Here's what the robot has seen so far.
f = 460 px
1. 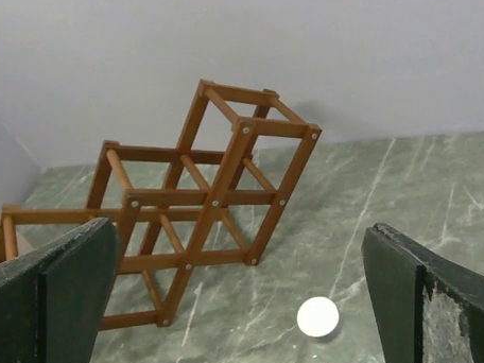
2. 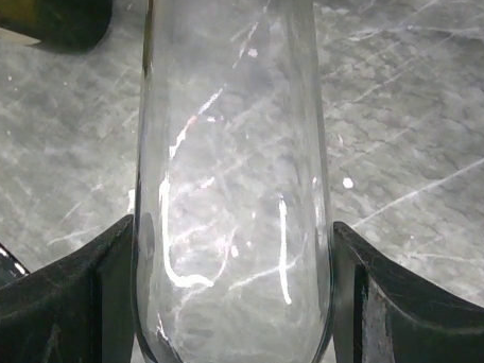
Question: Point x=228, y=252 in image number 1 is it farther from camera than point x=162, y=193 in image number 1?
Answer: Yes

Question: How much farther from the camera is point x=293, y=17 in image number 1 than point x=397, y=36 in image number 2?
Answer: 34.1 cm

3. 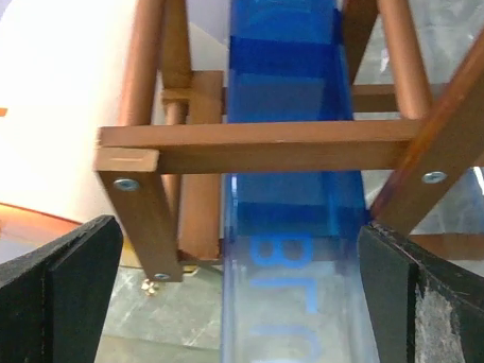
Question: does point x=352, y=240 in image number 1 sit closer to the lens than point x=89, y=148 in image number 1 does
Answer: Yes

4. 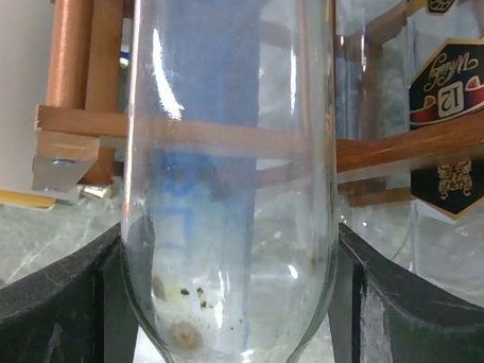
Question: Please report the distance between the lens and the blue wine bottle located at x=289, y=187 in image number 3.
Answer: 19.6 cm

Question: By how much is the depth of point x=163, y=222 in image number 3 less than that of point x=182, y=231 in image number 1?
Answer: 60.2 cm

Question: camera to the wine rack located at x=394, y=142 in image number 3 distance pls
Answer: 15.1 cm

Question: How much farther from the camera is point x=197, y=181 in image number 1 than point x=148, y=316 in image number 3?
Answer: 8.9 cm

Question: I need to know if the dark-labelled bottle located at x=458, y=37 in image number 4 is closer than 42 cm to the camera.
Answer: Yes

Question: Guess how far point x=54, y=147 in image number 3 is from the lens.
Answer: 28.3 cm

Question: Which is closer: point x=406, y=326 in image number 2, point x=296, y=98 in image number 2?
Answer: Point x=406, y=326 in image number 2

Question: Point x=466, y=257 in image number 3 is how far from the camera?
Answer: 21.1 cm

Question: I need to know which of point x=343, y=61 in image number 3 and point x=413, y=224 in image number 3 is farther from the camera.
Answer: Point x=343, y=61 in image number 3

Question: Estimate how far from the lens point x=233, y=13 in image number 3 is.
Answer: 24.7 cm

